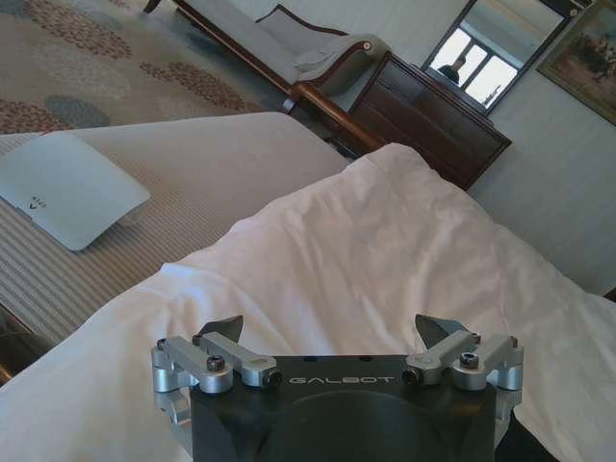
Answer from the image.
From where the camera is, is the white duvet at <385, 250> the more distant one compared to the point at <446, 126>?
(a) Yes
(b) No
(b)
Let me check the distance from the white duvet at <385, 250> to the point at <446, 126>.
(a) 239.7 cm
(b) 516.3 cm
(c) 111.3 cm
(a)
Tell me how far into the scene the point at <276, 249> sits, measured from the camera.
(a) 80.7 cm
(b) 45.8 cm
(b)
